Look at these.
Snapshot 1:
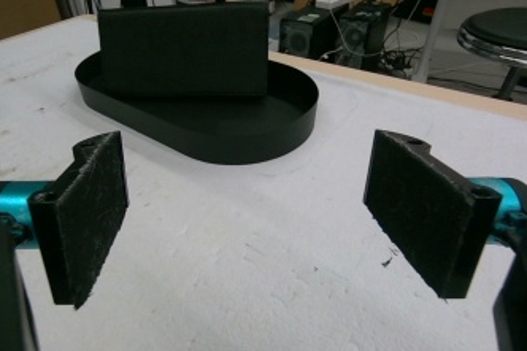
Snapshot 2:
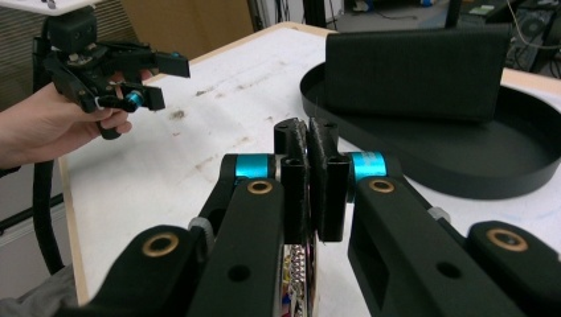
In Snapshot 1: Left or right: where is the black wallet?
left
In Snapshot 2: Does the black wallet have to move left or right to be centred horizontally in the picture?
left
